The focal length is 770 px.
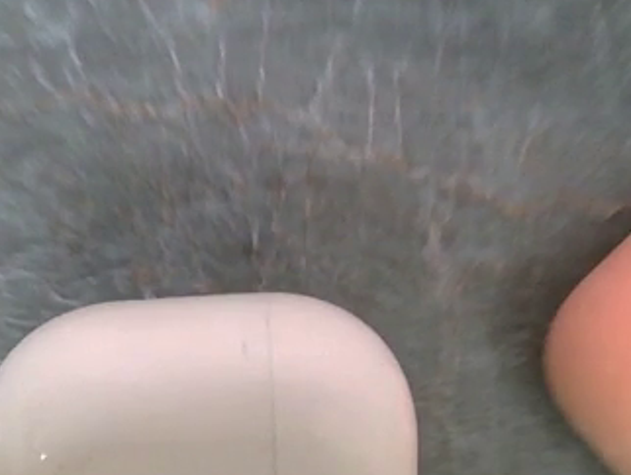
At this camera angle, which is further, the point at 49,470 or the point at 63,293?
the point at 63,293

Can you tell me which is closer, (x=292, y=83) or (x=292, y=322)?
(x=292, y=322)

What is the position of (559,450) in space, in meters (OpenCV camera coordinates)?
(0.038, 0.033, 0.122)

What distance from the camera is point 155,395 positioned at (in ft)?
0.232

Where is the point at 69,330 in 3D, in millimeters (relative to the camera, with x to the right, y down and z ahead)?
(-25, 9, 74)

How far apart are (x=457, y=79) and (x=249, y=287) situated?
0.141 feet

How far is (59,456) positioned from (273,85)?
2.52 inches

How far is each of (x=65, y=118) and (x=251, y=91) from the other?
0.027 meters

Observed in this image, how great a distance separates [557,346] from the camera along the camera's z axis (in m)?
0.110

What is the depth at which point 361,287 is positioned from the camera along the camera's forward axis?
0.380 ft

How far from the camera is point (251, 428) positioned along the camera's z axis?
0.071 meters

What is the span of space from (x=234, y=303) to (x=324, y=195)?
0.129 ft

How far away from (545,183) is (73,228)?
70 millimetres

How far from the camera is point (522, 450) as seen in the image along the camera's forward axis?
4.75 inches

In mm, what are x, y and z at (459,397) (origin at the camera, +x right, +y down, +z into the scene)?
(22, 24, 119)

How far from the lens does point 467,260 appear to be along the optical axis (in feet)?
0.389

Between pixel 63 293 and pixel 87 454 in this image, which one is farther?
pixel 63 293

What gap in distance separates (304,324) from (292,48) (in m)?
0.051

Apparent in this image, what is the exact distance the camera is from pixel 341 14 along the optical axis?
115 millimetres

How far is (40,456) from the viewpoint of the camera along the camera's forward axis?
0.226 feet

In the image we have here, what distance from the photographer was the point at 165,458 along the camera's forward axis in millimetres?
70
